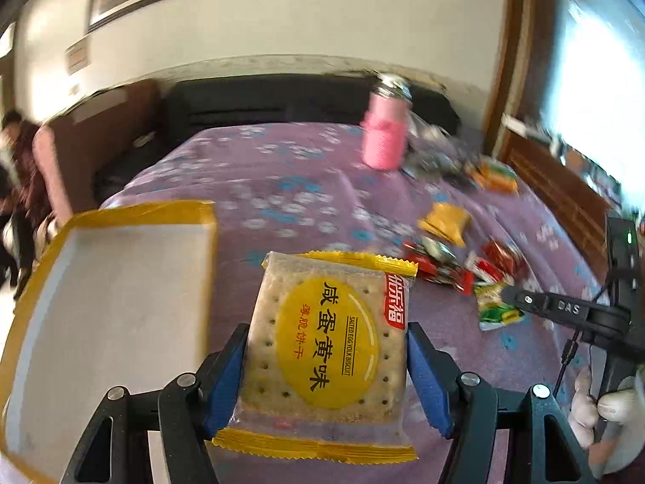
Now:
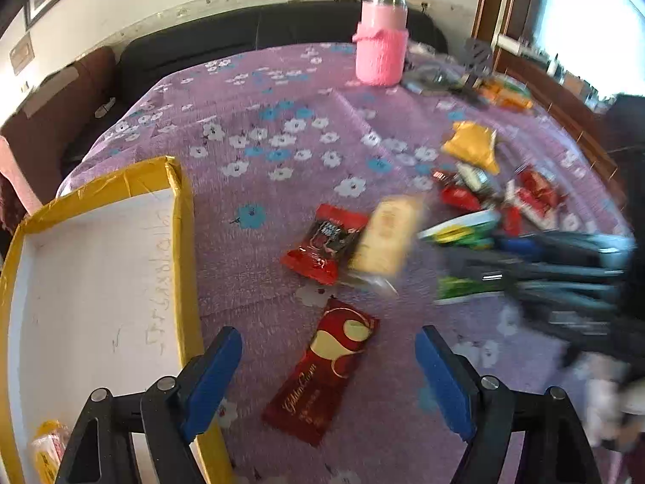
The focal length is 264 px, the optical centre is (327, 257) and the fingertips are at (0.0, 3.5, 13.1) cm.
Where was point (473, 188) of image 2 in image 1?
[433, 256]
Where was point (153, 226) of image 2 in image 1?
[188, 250]
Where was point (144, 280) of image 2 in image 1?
[174, 288]
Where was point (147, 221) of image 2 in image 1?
[184, 245]
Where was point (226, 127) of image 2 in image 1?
[251, 189]
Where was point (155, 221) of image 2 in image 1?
[191, 246]
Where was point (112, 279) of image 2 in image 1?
[149, 281]
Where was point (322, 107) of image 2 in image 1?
[328, 184]
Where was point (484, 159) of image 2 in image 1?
[452, 234]
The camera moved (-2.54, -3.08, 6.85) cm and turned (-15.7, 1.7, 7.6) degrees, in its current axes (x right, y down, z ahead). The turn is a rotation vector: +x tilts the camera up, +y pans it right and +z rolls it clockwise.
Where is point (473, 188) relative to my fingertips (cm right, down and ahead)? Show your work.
Match in image 1: (433, 256)
Lens distortion: too large to triangulate
Estimated depth ≈ 20.0 cm
Right of the camera ≈ 12.7 cm
Down from the camera ≈ -6.1 cm
Offset = (right, down, depth) - fingertips = (12.7, -6.1, 20.0) - (0.0, 3.5, 13.1) = (12.7, -9.6, 6.9) cm
Between the fingers? no
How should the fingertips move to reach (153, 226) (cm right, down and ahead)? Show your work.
Match in image 1: (188, 250)
Lens distortion: too large to triangulate
Estimated depth ≈ 18.3 cm
Right of the camera ≈ -14.5 cm
Down from the camera ≈ -2.6 cm
Offset = (right, down, depth) - fingertips = (-14.5, -2.6, 18.3) - (0.0, 3.5, 13.1) = (-14.5, -6.1, 5.2) cm
Between the fingers? no
